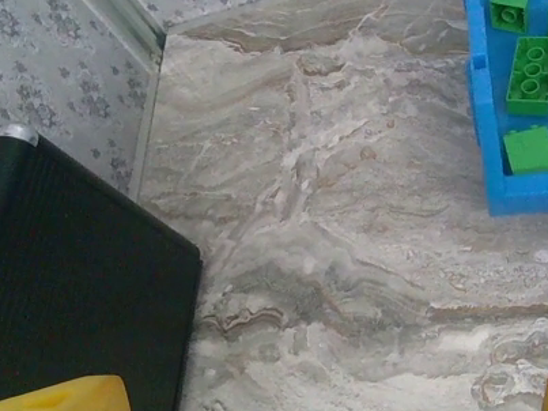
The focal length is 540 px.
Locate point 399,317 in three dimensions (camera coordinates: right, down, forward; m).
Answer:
(0.092, 0.082, 0.386)

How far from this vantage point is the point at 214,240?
487 millimetres

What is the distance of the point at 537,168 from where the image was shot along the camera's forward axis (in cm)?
35.5

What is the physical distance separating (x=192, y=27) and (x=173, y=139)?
162mm

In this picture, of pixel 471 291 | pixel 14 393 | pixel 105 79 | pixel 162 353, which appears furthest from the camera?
pixel 105 79

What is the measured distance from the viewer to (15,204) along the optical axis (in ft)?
0.986

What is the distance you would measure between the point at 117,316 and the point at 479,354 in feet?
0.801

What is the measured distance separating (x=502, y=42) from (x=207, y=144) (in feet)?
0.960

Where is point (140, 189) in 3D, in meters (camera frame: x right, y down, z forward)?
(-0.134, -0.016, 0.555)

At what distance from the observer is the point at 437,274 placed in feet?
1.274

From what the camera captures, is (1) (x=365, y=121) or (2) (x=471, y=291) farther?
(1) (x=365, y=121)

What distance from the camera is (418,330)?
37.6cm

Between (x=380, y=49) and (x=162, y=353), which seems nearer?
(x=162, y=353)

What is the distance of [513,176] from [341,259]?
14.9 centimetres

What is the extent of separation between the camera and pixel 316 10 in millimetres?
568

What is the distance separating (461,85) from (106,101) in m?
0.390

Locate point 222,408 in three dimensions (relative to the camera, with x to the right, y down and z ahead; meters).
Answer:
(-0.039, 0.155, 0.412)

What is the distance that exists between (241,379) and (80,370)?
0.428 ft

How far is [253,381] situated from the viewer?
411 mm

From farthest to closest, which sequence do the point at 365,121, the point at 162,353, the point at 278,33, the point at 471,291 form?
the point at 278,33, the point at 365,121, the point at 162,353, the point at 471,291

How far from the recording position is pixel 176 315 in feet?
1.388

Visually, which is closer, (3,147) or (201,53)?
(3,147)

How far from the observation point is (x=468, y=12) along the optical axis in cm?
34.4
